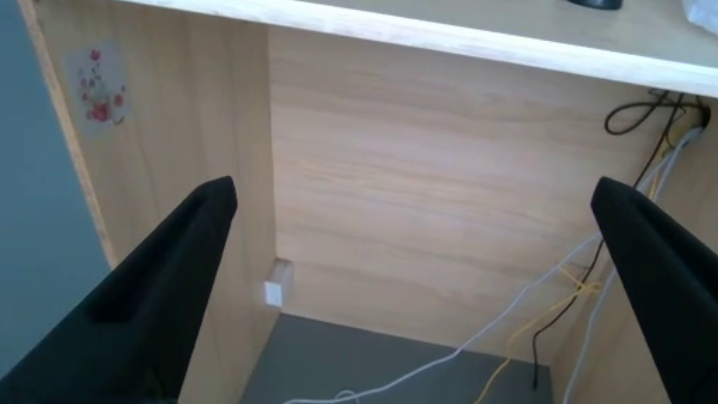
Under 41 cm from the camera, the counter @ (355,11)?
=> yes
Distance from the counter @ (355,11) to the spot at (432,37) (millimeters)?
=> 54
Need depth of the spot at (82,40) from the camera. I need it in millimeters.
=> 440
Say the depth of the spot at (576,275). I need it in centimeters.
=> 93.7
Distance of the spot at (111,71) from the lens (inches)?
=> 19.0
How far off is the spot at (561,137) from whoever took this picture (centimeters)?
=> 80.3
